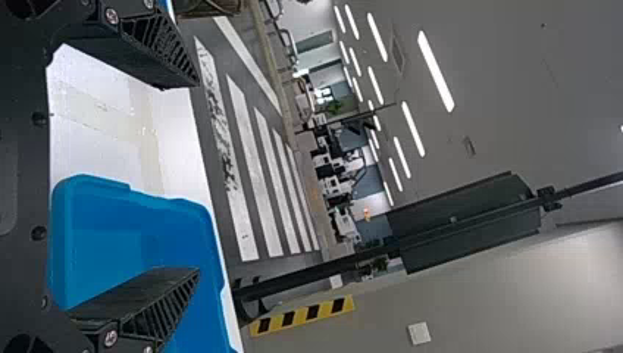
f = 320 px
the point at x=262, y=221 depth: 351.5 cm
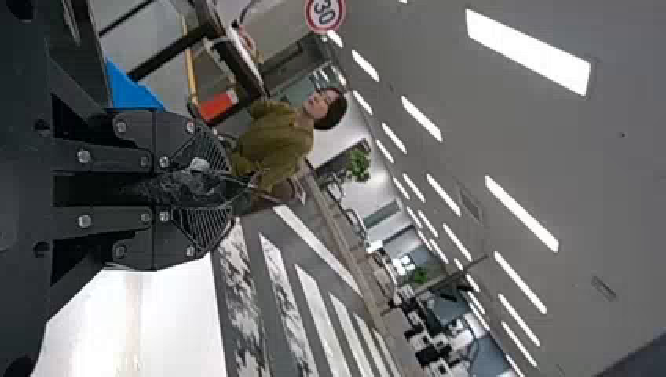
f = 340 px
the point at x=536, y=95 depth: 292.9 cm
